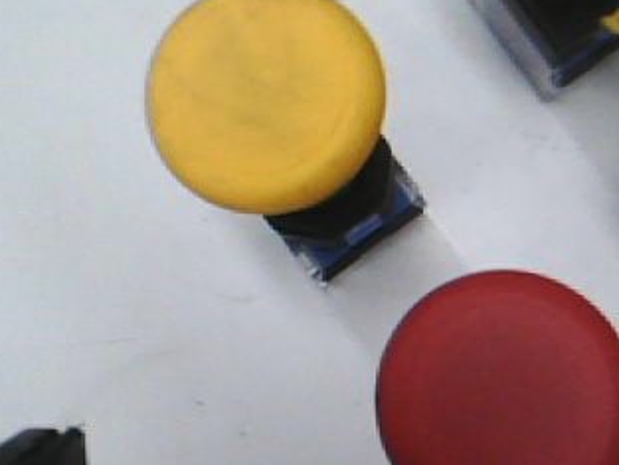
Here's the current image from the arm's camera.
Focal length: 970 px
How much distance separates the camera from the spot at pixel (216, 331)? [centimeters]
about 22.2cm

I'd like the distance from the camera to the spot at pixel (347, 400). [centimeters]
about 21.4cm

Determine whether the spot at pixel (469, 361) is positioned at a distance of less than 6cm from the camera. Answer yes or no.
no

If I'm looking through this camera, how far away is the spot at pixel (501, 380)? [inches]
about 5.4in

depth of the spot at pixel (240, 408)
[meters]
about 0.218m

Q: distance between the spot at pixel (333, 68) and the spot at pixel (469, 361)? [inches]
about 2.0in

